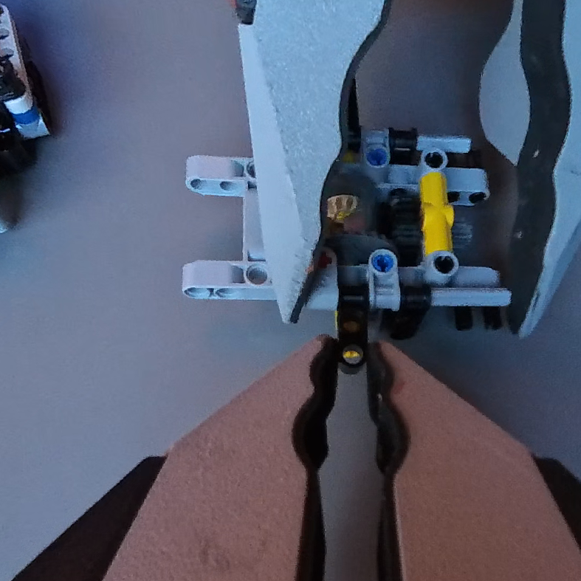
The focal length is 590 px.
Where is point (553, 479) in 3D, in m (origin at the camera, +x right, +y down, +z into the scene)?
(0.040, 0.029, 0.083)

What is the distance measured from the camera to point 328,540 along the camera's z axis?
5.65 inches

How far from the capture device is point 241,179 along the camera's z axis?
17.3 centimetres

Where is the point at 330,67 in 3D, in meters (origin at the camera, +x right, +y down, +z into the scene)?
(0.009, -0.043, 0.129)

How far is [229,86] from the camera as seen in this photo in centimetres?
22.1

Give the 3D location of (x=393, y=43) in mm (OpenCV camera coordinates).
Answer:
(38, -85, 230)

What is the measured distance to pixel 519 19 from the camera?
162 mm

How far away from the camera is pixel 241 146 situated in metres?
0.208

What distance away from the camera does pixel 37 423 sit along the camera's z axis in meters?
0.163

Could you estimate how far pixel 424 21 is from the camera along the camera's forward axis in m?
0.235

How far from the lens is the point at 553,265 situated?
0.141m

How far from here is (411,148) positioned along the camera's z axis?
0.175 m
